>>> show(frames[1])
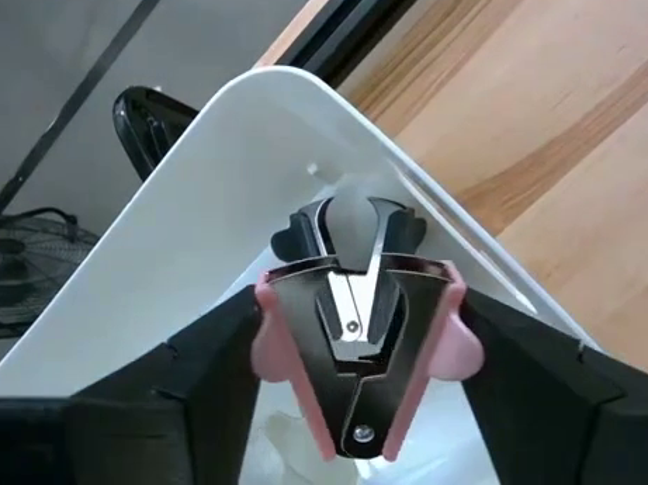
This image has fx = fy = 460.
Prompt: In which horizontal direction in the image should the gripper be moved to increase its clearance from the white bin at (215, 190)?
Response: right

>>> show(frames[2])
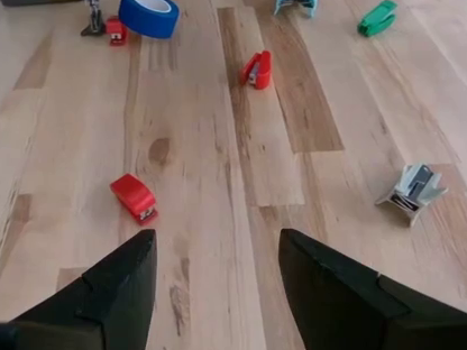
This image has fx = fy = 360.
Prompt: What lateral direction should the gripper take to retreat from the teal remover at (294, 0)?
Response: left

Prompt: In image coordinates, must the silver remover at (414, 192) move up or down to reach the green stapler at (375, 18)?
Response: up

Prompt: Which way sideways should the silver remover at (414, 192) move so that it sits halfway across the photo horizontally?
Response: left

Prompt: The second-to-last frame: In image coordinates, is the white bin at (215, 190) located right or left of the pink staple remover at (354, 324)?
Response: left

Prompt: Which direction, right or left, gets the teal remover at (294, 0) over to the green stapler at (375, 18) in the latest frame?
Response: right

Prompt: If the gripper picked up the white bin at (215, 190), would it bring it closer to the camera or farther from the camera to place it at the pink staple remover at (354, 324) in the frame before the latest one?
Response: closer

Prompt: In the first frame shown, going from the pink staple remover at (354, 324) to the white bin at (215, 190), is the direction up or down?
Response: up

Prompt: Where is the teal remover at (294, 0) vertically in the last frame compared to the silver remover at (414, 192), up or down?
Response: up

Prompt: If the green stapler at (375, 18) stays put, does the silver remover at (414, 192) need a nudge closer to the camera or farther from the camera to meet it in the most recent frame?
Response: farther

